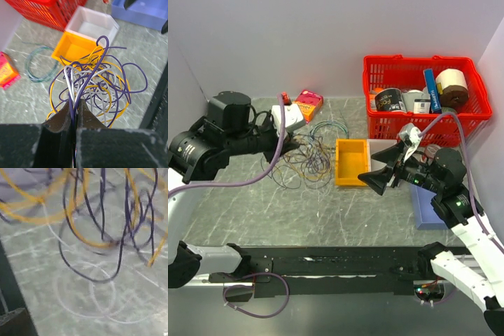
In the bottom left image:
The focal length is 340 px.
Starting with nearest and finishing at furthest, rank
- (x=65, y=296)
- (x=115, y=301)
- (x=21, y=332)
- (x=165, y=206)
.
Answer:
(x=21, y=332)
(x=115, y=301)
(x=65, y=296)
(x=165, y=206)

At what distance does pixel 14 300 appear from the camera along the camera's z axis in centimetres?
62.4

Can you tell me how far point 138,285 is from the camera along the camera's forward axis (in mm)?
544

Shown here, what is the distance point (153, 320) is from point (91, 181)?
1.268ft

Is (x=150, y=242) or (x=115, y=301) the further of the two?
(x=150, y=242)

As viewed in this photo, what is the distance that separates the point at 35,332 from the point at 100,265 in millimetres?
159

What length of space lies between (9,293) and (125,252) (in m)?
0.228

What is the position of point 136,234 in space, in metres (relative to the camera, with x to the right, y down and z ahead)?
(0.098, -0.033, 0.617)

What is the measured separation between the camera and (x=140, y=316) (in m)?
0.506

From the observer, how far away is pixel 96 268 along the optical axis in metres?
0.600

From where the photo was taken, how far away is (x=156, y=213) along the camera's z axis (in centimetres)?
63.2

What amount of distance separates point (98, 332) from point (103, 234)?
0.205m

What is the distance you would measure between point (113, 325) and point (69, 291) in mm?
113

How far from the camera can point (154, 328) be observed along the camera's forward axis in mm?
485

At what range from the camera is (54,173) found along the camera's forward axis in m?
0.840

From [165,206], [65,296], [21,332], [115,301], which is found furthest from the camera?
[165,206]

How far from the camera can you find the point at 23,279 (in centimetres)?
65.0

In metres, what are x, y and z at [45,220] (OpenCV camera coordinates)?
(-0.078, -0.065, 0.736)

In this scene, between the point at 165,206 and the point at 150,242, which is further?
the point at 165,206

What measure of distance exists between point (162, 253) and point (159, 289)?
72mm

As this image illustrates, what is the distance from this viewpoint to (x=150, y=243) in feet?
1.936

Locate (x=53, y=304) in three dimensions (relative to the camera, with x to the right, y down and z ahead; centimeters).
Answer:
(-5.1, 9.1, 58.4)
